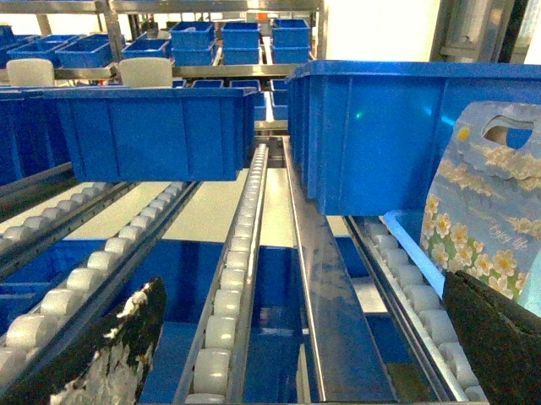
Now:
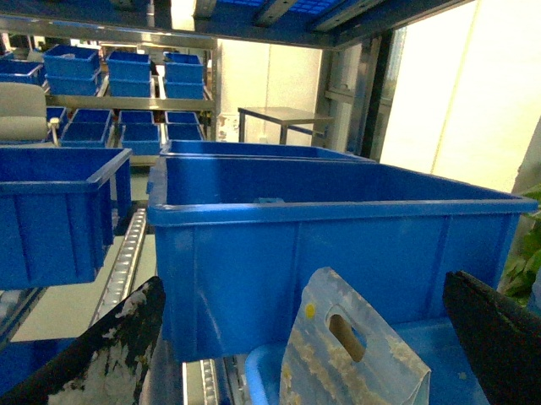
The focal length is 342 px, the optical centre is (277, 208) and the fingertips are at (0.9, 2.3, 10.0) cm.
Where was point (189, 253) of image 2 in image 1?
[342, 106]
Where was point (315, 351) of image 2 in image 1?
[469, 165]
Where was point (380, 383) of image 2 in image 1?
out of view
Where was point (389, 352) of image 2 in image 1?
out of view
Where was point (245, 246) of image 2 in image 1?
[392, 104]
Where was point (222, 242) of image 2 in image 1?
[373, 97]
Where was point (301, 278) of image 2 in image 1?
[441, 139]
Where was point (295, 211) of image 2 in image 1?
[443, 67]
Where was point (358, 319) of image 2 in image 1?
[522, 117]
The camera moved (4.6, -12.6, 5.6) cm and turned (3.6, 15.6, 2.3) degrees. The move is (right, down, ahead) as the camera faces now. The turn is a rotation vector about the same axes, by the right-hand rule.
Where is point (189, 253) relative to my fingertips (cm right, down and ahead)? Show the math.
In image 1: (342, 106)
Lens distortion: small
With the camera's turn undone = (342, 106) rotated by (-3.6, -15.6, -2.3) degrees = (244, 130)
Shift in y = 130 − 253 = -123 px
Pixels from centre = 130 − 208 = -78 px
Depth = (focal length × move down − pixels from centre × move ahead) / shift = (342 × (-12.6) − (-78) × 5.6) / (-123) = (-4309.2 − (-436.8)) / (-123) = -3872.4 / (-123) = 31.5 cm
Right of the camera = (x − centre x) × depth / focal length = (189 − 277) × 31.5 / 342 = -8.1 cm
Down from the camera = (y − centre y) × depth / focal length = (253 − 208) × 31.5 / 342 = 4.1 cm
From the fingertips = (right, down, depth) − fingertips = (-8.1, 4.1, 31.5) − (0.9, 2.3, 10.0) = (-9.0, 1.8, 21.5) cm
If I closed now, would that point be between the fingertips? no
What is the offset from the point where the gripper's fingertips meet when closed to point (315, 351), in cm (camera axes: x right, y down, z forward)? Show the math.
In image 1: (469, 165)
Lens distortion: small
With the camera's turn undone = (469, 165) rotated by (-3.6, -15.6, -2.3) degrees = (358, 185)
Shift in y = 185 − 351 = -166 px
Pixels from centre = 185 − 208 = -23 px
Depth = (focal length × move down − pixels from centre × move ahead) / shift = (342 × (-12.6) − (-23) × 5.6) / (-166) = (-4309.2 − (-128.8)) / (-166) = -4180.4 / (-166) = 25.2 cm
Right of the camera ≈ 2.8 cm
Down from the camera ≈ 10.7 cm
From the fingertips = (right, down, depth) − fingertips = (2.8, 10.7, 25.2) − (0.9, 2.3, 10.0) = (1.9, 8.4, 15.2) cm
If I closed now, would that point be between the fingertips? no
